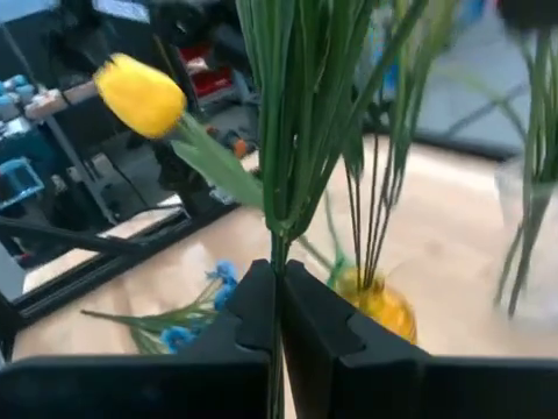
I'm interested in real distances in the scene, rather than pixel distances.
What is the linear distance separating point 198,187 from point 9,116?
7.278 ft

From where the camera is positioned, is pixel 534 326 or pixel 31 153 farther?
pixel 31 153

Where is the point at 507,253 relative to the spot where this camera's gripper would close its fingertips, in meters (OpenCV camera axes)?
(0.199, 0.019, 0.236)

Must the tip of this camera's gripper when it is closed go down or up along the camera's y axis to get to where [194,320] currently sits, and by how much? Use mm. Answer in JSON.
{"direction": "down", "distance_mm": 112}

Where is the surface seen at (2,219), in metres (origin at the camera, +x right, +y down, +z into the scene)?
(-0.397, 0.014, 0.502)

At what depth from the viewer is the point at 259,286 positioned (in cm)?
8.6

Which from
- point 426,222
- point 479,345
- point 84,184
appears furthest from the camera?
point 84,184

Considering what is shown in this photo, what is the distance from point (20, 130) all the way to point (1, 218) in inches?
81.21

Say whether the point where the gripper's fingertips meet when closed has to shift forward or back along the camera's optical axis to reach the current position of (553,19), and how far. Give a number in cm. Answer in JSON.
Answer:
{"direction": "forward", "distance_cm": 5.3}

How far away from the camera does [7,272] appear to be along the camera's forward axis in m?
2.530

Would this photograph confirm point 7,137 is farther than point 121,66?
Yes

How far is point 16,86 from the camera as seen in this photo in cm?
262.3

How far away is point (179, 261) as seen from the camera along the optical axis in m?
0.594

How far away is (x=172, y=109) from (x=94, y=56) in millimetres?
434

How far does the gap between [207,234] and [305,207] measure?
557mm

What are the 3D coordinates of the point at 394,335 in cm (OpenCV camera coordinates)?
(2.0, 2.2, 6.7)

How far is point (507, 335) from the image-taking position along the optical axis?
1.139 feet

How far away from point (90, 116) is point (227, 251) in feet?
8.120

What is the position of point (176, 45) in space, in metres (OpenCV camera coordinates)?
(-0.128, -0.203, 0.456)

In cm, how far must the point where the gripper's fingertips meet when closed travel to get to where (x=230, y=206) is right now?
57.6

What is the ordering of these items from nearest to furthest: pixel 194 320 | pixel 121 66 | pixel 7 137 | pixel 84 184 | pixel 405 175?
pixel 121 66 < pixel 194 320 < pixel 405 175 < pixel 7 137 < pixel 84 184

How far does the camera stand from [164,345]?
0.434 m

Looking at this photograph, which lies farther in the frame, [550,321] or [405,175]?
[405,175]

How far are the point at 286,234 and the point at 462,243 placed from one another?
16.25 inches

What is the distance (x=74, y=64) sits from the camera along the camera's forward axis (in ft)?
1.788

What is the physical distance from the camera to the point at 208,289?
1.674 ft

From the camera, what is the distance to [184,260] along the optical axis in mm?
594
